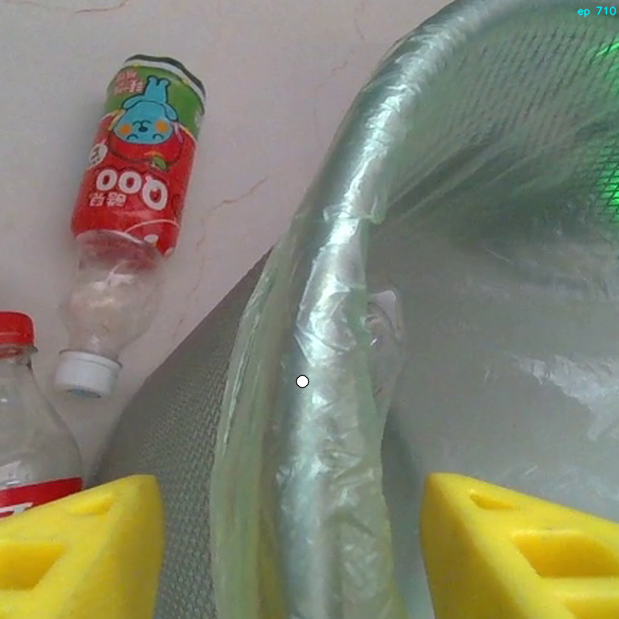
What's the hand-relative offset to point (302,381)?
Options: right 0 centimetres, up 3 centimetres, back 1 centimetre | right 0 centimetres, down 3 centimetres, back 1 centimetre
right 0 centimetres, up 3 centimetres, back 1 centimetre

